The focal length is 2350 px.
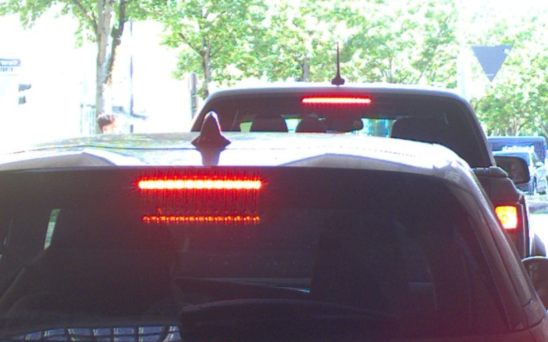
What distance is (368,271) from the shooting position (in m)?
4.71

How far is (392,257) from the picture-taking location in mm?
4700

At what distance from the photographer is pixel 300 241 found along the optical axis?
4.80 m

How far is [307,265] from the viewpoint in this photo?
456 cm

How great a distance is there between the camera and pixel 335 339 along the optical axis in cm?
443

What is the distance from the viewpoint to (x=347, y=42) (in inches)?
3113

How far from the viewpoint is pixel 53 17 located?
204ft

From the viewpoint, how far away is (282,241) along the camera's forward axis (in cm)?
482

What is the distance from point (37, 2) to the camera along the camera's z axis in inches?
2403

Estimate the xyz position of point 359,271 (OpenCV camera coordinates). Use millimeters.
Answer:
(163, 192, 4499)
